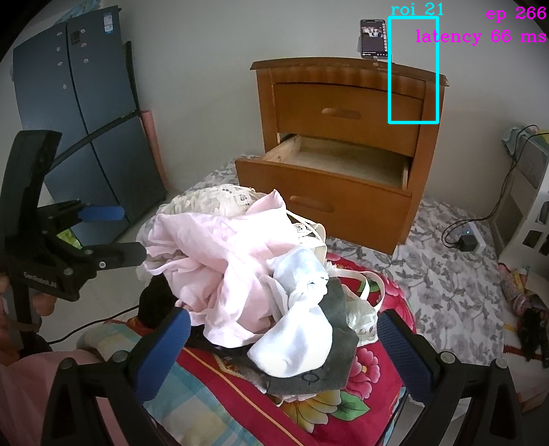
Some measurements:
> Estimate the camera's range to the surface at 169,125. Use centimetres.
About 141.9 centimeters
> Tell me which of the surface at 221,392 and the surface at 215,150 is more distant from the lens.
The surface at 215,150
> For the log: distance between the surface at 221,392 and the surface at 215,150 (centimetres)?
About 139.6 centimeters
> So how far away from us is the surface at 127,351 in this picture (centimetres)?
About 6.3 centimeters
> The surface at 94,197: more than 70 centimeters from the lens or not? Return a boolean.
True
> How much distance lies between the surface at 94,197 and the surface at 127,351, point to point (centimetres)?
About 164.6 centimeters
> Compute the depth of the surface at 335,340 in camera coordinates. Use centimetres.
About 20.3 centimeters
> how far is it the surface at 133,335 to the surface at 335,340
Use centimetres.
About 20.8 centimeters
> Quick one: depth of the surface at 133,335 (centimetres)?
About 16.7 centimeters
